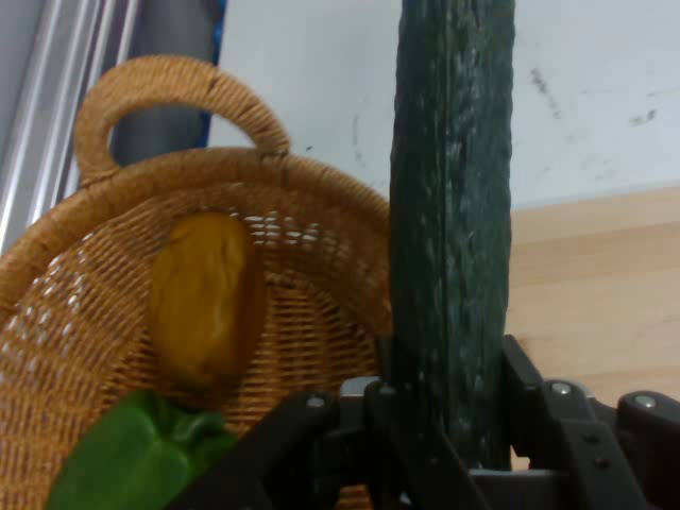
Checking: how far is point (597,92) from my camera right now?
Roughly 36.1 cm.
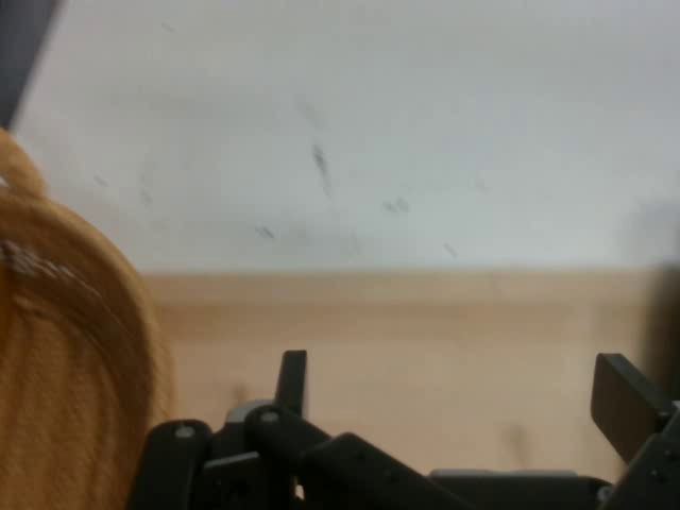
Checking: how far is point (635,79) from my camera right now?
Roughly 42.5 cm.
